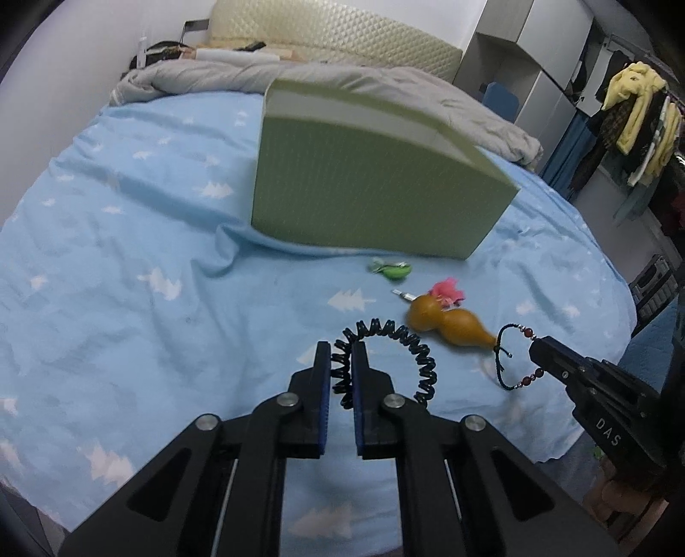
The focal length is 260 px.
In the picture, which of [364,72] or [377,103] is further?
[364,72]

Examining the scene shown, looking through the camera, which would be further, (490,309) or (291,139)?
(490,309)

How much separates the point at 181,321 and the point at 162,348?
0.022m

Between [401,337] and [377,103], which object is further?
[377,103]

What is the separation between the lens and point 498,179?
0.195 m

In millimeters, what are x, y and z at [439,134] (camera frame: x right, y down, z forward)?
(143, -210, 313)

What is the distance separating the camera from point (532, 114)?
1.295 metres

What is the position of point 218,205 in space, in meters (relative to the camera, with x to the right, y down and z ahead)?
(-0.120, -0.076, 0.233)

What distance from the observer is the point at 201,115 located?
0.359m

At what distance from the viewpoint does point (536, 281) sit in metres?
0.281

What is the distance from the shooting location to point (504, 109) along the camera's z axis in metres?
1.280

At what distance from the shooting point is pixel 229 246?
0.621ft

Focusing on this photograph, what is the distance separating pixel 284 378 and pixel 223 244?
0.111 meters

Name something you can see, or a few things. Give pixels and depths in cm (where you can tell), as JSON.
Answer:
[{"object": "black coil hair tie", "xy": [421, 363]}, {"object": "blue bed sheet", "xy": [128, 258], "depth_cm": 16.3}, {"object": "bracelet", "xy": [510, 363]}]

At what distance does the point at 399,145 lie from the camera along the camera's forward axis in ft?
0.546

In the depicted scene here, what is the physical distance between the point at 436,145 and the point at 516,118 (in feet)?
6.102

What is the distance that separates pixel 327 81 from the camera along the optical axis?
571 mm

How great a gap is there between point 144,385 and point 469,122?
3.628 ft
